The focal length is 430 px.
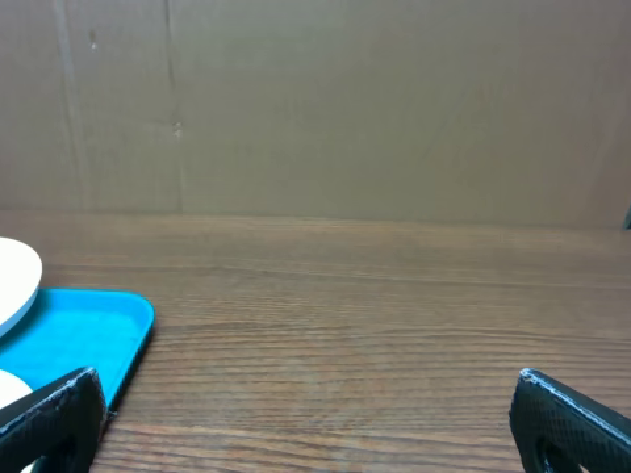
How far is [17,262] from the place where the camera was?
1.364 ft

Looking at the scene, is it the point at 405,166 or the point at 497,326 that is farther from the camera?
the point at 405,166

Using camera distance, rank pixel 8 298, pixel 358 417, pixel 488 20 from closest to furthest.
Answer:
pixel 358 417
pixel 8 298
pixel 488 20

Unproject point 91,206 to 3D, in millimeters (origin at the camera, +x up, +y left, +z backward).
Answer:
(44, 335, -626)

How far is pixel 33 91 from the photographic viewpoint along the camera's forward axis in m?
0.556

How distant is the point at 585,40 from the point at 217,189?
1.684 ft

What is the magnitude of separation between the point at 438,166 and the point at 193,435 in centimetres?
46.3

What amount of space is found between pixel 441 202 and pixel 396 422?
38.3cm

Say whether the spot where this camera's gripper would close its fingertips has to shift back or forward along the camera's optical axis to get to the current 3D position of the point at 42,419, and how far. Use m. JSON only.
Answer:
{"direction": "back", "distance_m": 0.022}

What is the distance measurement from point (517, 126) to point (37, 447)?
62.2 cm

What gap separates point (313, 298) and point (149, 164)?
0.326 meters

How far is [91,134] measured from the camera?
580 millimetres

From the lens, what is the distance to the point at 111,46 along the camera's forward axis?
53.2cm

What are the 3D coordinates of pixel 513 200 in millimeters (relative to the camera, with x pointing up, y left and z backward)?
(52, -285, -620)

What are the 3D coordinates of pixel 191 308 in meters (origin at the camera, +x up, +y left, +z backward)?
(-0.071, 0.123, -0.420)

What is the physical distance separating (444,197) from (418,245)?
0.316 feet

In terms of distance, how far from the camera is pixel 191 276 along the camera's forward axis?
47.3 cm

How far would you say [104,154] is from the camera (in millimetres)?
593

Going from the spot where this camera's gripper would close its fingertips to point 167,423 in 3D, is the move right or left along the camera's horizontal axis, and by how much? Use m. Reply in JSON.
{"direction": "left", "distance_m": 0.102}

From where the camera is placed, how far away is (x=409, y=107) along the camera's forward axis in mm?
564

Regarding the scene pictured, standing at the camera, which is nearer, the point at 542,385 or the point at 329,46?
the point at 542,385

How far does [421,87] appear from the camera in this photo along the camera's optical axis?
0.553 metres

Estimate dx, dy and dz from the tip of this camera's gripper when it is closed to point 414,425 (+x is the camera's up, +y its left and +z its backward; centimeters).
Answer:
(-10.1, -7.4, -21.3)

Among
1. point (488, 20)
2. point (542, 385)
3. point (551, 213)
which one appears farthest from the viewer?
point (551, 213)

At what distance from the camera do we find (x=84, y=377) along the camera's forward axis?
3.43 inches

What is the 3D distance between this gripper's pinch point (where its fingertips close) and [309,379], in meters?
0.261

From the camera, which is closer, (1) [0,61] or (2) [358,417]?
(2) [358,417]
